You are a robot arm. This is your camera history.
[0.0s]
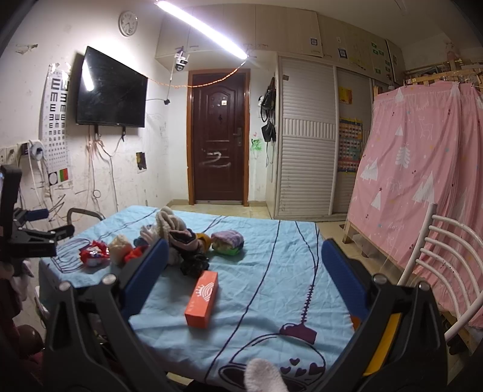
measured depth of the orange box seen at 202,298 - 0.6ft
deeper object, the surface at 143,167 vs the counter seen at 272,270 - the surface at 143,167
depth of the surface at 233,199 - 9.3ft
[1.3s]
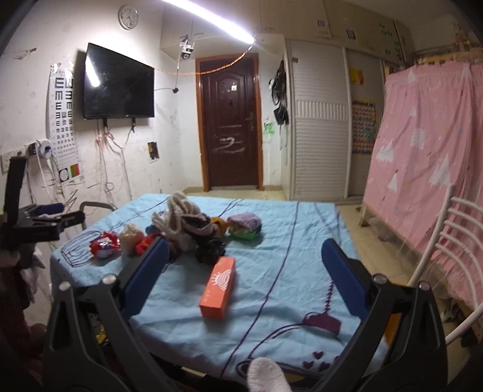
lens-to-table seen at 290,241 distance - 1.0ft
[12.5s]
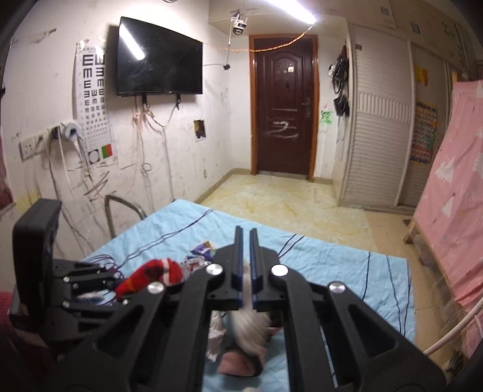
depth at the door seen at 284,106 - 7.4ft
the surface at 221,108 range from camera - 7.2ft
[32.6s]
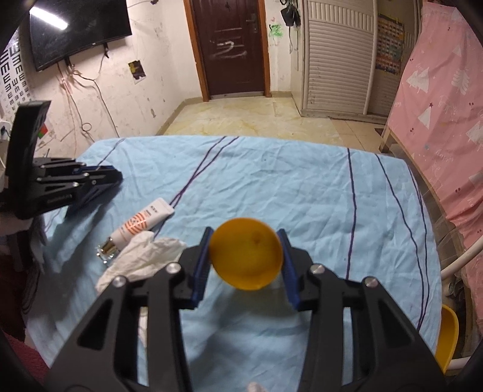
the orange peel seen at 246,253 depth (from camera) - 0.3ft
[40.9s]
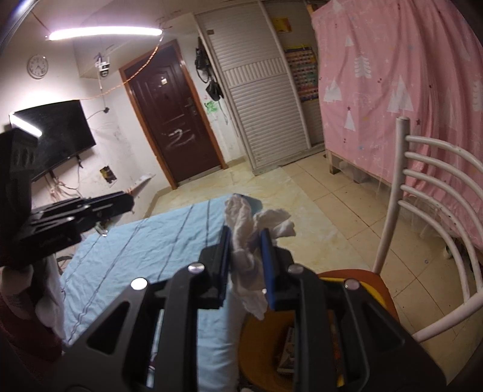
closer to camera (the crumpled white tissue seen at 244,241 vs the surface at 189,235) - the crumpled white tissue seen at 244,241
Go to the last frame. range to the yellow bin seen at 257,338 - 0.9ft
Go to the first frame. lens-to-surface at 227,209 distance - 8.7ft
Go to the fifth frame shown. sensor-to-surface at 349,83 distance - 3.2ft
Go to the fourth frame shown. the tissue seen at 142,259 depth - 0.4ft
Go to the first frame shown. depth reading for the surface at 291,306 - 0.7ft
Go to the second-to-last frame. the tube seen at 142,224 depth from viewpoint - 0.5ft
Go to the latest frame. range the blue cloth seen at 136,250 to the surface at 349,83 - 4.7ft
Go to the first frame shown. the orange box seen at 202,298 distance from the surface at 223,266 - 0.4ft
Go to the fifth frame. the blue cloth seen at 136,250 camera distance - 1.1ft
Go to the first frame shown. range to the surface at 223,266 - 1.0ft
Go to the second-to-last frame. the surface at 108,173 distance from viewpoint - 0.6ft
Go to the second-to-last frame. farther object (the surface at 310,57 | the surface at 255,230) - the surface at 310,57
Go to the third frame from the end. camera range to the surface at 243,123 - 8.1ft
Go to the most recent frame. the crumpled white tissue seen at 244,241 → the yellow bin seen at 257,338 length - 1.0ft
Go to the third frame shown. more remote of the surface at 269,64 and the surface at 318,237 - the surface at 269,64
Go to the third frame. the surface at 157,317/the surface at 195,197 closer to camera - the surface at 157,317
